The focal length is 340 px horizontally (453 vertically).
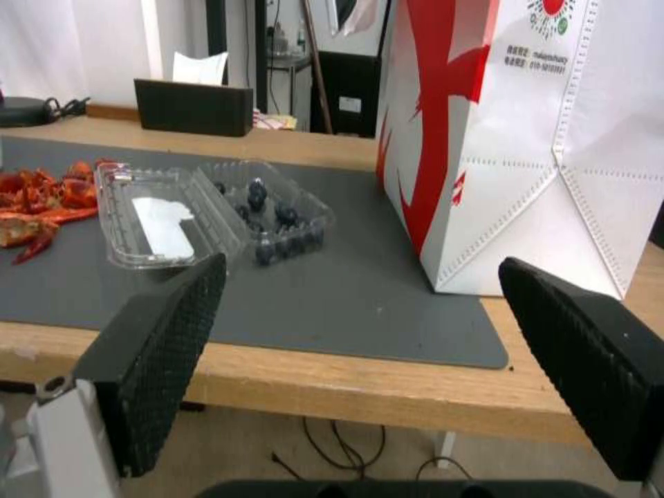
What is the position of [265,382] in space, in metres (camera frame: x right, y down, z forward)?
(-0.044, 0.065, 0.225)

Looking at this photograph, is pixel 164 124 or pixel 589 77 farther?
pixel 164 124

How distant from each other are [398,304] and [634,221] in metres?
0.230

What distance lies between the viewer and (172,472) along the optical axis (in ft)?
3.257

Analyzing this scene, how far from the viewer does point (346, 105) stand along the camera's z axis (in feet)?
8.784

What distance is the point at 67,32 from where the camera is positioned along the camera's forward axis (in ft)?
2.552

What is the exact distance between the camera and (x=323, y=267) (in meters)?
0.342

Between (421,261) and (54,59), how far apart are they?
952 mm

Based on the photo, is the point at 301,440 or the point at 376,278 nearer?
the point at 376,278

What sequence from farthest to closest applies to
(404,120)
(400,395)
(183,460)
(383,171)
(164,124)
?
(183,460) → (164,124) → (383,171) → (404,120) → (400,395)

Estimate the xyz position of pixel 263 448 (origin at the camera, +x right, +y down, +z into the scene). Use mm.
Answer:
(-218, 472, 1075)

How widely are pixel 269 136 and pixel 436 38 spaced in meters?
0.526

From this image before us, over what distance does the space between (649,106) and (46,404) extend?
401 mm

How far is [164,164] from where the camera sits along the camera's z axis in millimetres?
551

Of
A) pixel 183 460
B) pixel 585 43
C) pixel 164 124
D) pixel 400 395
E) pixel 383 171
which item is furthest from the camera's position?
pixel 183 460

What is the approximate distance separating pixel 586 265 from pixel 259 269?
31.8 centimetres

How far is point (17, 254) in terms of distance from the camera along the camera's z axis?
31.7 cm

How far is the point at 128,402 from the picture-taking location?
6.7cm

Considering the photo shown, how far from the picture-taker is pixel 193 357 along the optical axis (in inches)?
3.80

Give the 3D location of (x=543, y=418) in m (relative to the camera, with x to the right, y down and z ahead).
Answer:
(0.140, 0.082, 0.219)

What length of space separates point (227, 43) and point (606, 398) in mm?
1166

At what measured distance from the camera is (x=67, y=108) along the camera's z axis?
744 mm

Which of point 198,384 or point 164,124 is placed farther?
point 164,124
